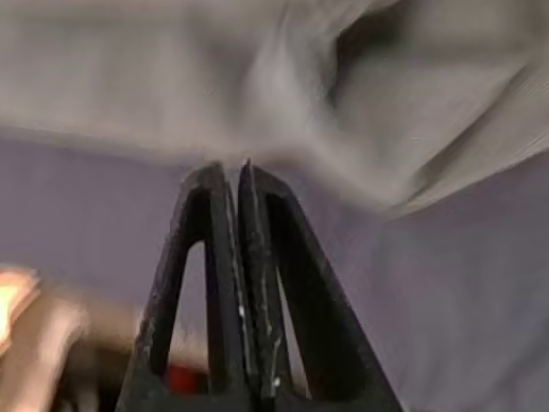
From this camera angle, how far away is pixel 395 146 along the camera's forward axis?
236mm

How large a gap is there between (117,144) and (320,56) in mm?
121

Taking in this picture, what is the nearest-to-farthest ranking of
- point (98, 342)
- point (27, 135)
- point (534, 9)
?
point (534, 9) → point (27, 135) → point (98, 342)

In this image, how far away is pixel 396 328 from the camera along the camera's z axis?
0.986 feet

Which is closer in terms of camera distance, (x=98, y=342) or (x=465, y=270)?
(x=465, y=270)

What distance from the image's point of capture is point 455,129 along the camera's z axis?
23.2cm

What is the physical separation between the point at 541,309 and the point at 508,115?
90 mm

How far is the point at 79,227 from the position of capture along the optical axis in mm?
344

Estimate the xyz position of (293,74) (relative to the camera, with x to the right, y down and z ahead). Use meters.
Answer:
(0.005, -0.044, 0.232)

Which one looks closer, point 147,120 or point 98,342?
point 147,120

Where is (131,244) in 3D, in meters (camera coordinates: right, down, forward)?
(-0.072, 0.019, 0.337)

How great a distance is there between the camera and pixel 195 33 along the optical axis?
25.5 cm

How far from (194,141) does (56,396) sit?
57.1 centimetres

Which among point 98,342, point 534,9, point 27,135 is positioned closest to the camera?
point 534,9

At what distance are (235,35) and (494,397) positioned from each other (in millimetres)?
182

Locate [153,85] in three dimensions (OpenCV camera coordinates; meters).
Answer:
(-0.051, -0.050, 0.280)

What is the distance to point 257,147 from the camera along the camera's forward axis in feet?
0.901

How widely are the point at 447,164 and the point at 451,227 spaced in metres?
0.053

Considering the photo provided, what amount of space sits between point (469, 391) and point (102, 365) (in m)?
0.512

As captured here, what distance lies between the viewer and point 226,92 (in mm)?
266

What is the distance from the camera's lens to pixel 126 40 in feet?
0.903

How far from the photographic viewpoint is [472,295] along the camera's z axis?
11.29 inches

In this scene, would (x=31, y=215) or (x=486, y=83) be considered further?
(x=31, y=215)
